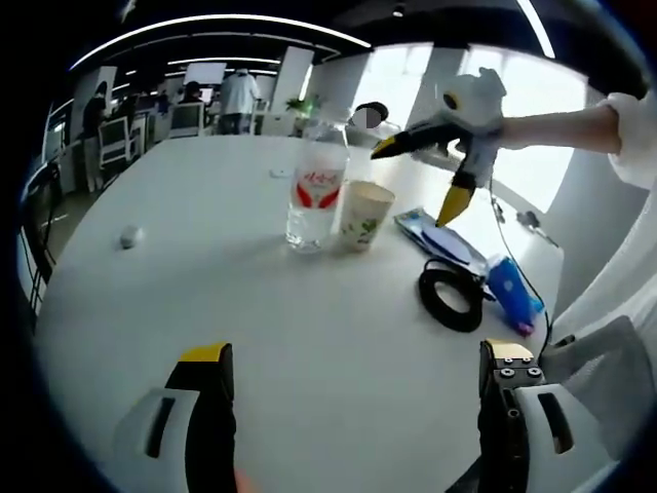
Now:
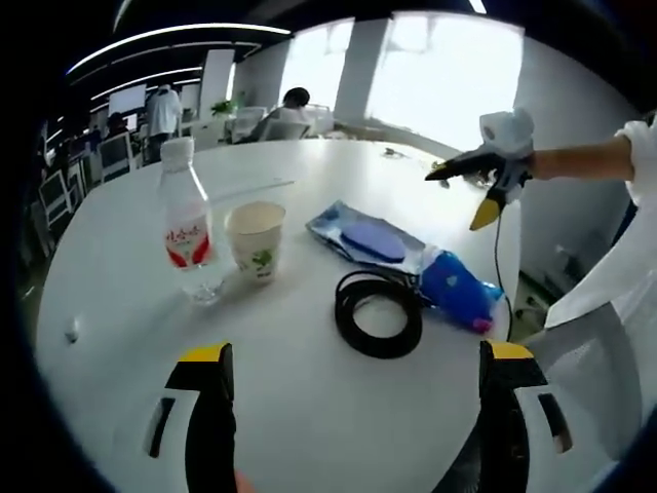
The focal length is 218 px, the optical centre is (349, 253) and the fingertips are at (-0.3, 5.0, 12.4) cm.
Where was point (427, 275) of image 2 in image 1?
[491, 275]
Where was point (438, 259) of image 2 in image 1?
[501, 263]
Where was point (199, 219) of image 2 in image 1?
[340, 171]
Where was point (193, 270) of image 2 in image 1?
[313, 214]
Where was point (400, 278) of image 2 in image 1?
[469, 276]
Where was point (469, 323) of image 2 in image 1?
[516, 324]
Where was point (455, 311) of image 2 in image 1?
[508, 312]
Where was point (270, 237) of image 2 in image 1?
[382, 210]
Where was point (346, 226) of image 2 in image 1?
[426, 227]
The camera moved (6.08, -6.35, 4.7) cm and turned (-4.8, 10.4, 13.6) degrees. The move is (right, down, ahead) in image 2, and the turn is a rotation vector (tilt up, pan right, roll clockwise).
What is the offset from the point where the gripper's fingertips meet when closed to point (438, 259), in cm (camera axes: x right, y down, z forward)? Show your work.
Match in image 1: (501, 263)
Lens distortion: too large to triangulate
Depth by eye: about 24.9 cm
Right of the camera: about 10.8 cm
Down from the camera: about 0.7 cm
From the fingertips = (right, down, depth) - fingertips = (10.8, 0.7, 24.9) - (-0.3, 5.0, 12.4) = (11.1, -4.3, 12.5) cm
If I closed now, would that point be between the fingertips? no
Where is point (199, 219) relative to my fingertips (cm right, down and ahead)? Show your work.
Match in image 1: (340, 171)
Lens distortion: too large to triangulate
Depth by eye: about 15.5 cm
Right of the camera: about -13.0 cm
Down from the camera: about -2.9 cm
From the fingertips = (right, down, depth) - fingertips = (-13.0, -2.9, 15.5) - (-0.3, 5.0, 12.4) = (-12.7, -7.9, 3.1) cm
If I closed now, would that point be between the fingertips? no
